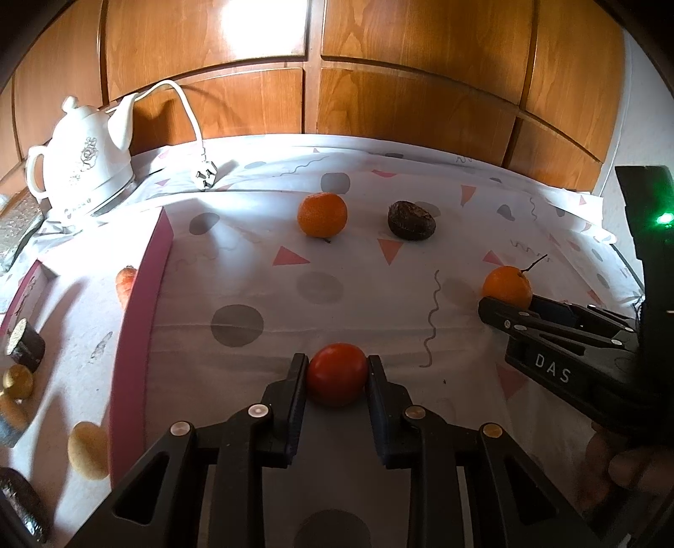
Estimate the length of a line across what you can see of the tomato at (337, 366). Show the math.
Physical span ≈ 2.9 cm
Edge pixels: (332, 407), (341, 342)
Apparent span = √((341 − 332)² + (407 − 342)²) = 66 px
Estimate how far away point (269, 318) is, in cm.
14.3
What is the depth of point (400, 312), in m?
0.16
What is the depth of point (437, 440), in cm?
6.3
